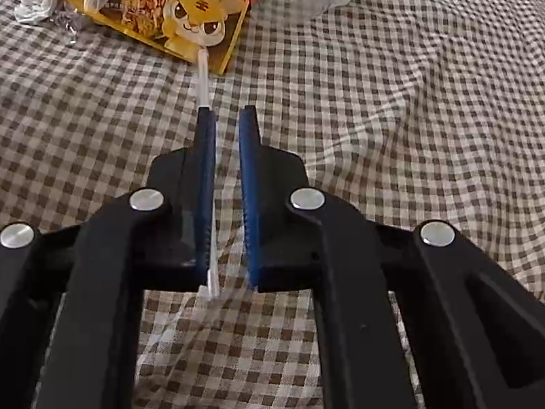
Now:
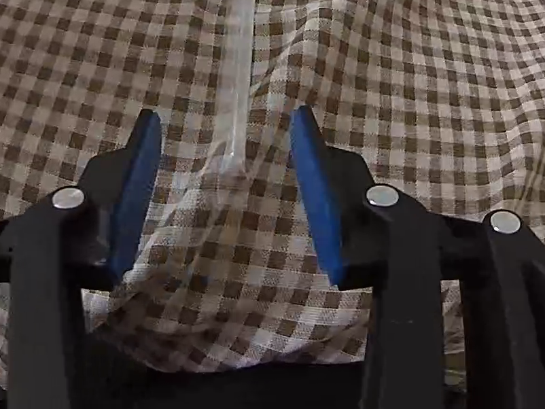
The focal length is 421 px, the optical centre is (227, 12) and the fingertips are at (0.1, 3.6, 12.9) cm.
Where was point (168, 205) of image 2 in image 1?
[152, 335]
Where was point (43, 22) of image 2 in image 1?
[51, 184]
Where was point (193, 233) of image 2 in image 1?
[170, 357]
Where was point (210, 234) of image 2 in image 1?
[182, 356]
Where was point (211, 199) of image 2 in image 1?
[184, 336]
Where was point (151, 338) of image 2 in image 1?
out of view
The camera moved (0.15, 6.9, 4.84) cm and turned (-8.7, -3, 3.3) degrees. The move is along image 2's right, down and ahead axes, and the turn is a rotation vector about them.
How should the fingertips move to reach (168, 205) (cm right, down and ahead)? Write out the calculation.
In image 1: (152, 335)
Lens distortion: too large to triangulate
Depth by eye ≈ 14.3 cm
Right of the camera ≈ -2.2 cm
Down from the camera ≈ 7.2 cm
Offset = (right, down, depth) - fingertips = (-2.2, 7.2, 14.3) - (0.1, 3.6, 12.9) = (-2.3, 3.6, 1.4) cm
Between the fingers? no
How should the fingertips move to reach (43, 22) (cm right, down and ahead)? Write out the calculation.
In image 1: (51, 184)
Lens distortion: too large to triangulate
Depth by eye ≈ 19.2 cm
Right of the camera ≈ -9.0 cm
Down from the camera ≈ 0.5 cm
Offset = (right, down, depth) - fingertips = (-9.0, 0.5, 19.2) - (0.1, 3.6, 12.9) = (-9.1, -3.1, 6.3) cm
Between the fingers? no
